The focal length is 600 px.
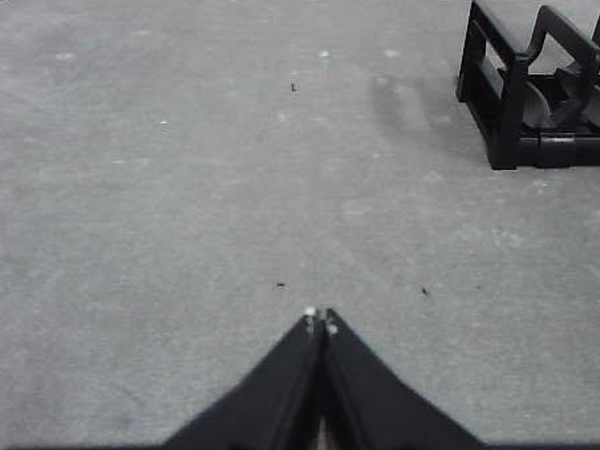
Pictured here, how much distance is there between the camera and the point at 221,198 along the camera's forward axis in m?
0.37

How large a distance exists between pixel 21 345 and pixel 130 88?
28.0 cm

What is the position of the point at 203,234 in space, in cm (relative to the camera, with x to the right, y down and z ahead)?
(-5.4, 0.5, 34.1)

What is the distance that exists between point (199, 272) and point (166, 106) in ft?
0.67

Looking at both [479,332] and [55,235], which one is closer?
[479,332]

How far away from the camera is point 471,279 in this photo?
12.18 inches

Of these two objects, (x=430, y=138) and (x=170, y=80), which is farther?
(x=170, y=80)

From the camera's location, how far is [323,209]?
0.36m

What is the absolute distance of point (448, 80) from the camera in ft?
1.70

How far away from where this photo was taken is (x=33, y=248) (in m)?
0.33

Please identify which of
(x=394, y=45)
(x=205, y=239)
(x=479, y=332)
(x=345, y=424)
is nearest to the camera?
(x=345, y=424)

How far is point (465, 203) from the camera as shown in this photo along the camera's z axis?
0.36 m

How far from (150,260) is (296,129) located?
170 mm

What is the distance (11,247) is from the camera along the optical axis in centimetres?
33.3

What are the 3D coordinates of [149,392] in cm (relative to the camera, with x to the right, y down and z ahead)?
(-6.2, 7.0, 25.6)

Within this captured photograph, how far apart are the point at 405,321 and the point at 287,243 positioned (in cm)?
8.3

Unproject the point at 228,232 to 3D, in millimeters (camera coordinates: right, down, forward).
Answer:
(-40, 4, 342)

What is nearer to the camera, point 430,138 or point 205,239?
point 205,239

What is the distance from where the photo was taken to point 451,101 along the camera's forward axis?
485mm

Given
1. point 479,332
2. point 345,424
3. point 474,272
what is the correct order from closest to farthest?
point 345,424, point 479,332, point 474,272

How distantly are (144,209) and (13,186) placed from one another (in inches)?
3.45

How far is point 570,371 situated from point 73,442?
0.21 metres

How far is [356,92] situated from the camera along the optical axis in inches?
19.64
